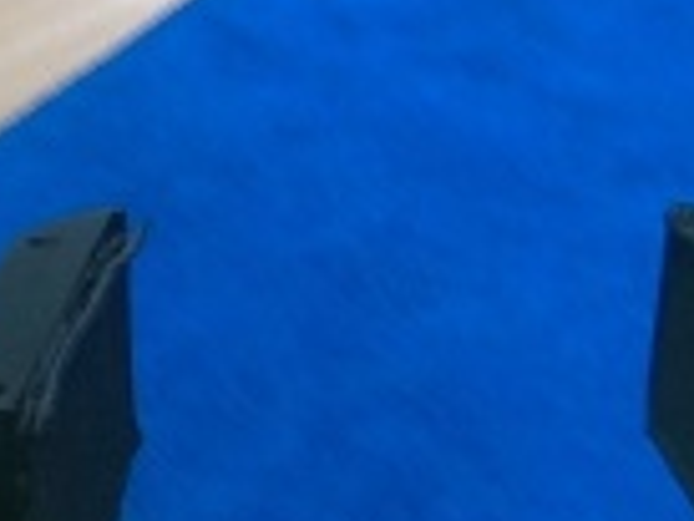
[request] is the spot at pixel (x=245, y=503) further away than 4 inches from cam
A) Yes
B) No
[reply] A
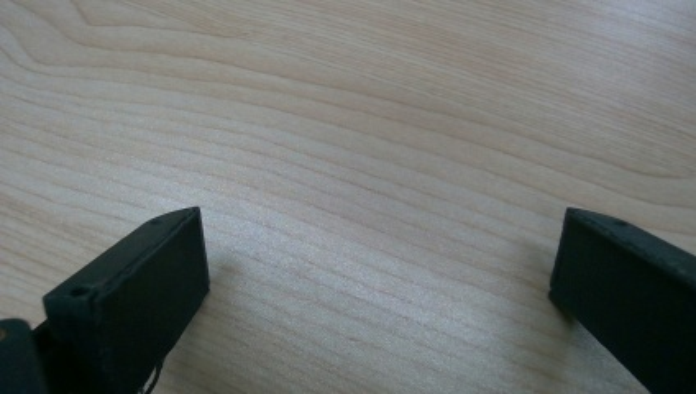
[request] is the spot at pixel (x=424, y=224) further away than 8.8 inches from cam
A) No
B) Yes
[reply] A
